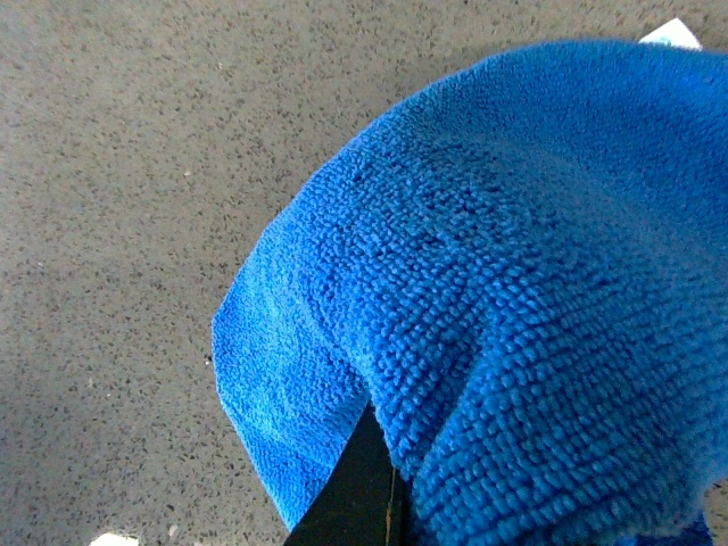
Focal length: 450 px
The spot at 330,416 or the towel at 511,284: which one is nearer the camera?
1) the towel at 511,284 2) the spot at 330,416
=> 1
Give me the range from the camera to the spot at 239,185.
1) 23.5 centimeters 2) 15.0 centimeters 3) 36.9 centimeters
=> 1
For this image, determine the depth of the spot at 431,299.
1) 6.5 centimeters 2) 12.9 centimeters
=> 1
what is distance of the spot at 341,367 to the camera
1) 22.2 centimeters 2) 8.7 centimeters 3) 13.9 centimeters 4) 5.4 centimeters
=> 2
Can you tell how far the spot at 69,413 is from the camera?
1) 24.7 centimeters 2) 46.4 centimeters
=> 1
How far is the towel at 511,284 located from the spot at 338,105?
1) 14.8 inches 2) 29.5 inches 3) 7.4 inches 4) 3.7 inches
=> 3
